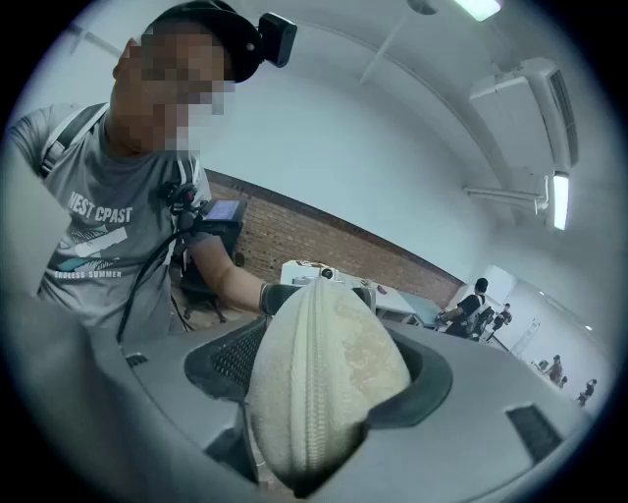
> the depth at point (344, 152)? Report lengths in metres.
Somewhere near 1.632 metres.
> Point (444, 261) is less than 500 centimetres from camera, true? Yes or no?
yes
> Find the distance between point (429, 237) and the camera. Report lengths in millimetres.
2147 millimetres from the camera.
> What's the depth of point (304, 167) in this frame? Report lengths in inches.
I'd estimate 65.5 inches.
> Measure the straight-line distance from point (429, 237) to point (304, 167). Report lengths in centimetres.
It's about 228.4 centimetres.
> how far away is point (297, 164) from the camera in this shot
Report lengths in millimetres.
Point (297, 164) sits about 1645 millimetres away.
